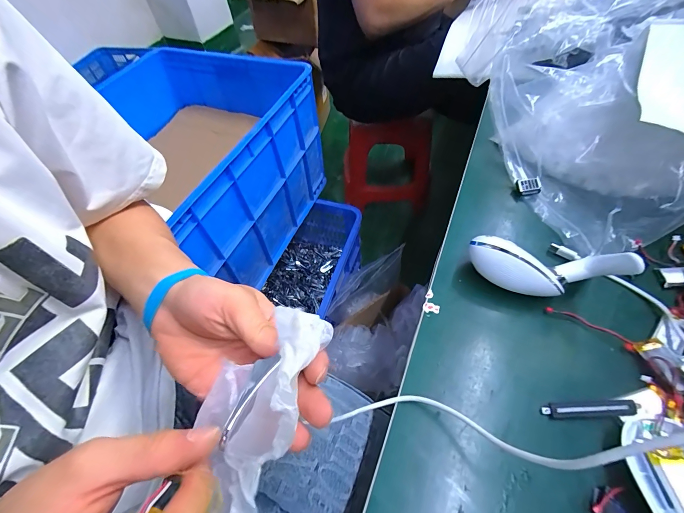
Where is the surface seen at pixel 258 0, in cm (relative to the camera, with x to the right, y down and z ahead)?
(-30.9, -94.7, 117.9)

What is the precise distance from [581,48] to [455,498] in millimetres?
549

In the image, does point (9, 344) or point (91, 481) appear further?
point (9, 344)

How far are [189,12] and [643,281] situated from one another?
2371 mm

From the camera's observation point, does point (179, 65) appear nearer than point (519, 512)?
No

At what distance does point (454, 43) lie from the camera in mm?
584

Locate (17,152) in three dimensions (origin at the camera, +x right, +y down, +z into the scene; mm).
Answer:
(-220, -71, 216)

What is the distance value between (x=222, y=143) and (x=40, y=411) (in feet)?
2.552

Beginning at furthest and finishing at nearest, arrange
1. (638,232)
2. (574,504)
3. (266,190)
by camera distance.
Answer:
1. (266,190)
2. (638,232)
3. (574,504)

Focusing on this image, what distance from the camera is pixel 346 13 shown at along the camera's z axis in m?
0.721

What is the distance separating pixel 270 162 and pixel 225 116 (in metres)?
0.344

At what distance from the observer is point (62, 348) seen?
0.258 meters

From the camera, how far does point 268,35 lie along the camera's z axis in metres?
1.270

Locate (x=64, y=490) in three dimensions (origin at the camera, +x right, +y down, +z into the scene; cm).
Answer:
(-12.7, 10.7, 14.5)

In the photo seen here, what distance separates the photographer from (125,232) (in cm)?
33.4

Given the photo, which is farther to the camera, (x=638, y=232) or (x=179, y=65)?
(x=179, y=65)

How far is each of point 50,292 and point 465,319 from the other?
34.2 centimetres

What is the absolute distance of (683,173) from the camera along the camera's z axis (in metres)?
0.291

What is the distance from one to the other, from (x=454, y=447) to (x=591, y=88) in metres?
0.399

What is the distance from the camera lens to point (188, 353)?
231 millimetres

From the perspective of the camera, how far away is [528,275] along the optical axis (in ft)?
0.900

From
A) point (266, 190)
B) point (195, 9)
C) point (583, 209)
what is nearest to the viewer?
point (583, 209)

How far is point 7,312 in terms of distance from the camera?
0.768 feet
